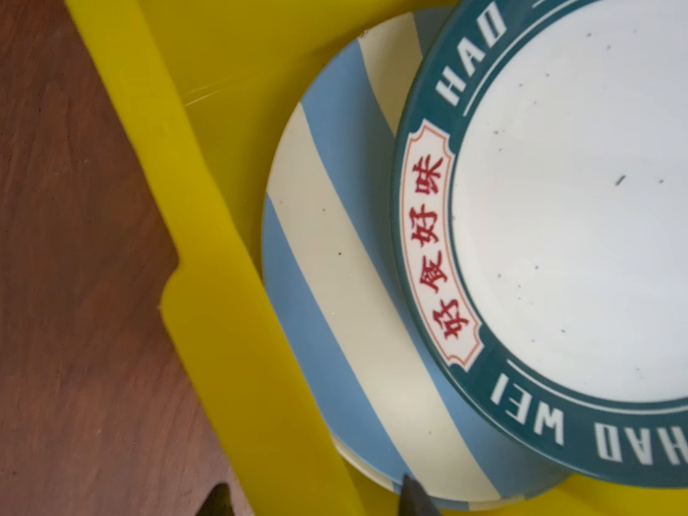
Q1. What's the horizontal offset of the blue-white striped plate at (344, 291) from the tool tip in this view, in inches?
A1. 0.5 in to the right

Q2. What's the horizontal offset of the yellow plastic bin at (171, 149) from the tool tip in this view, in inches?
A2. 1.1 in to the left

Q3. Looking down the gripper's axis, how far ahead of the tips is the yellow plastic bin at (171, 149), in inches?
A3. 0.8 in

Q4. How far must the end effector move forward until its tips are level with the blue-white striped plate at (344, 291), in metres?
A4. 0.082 m

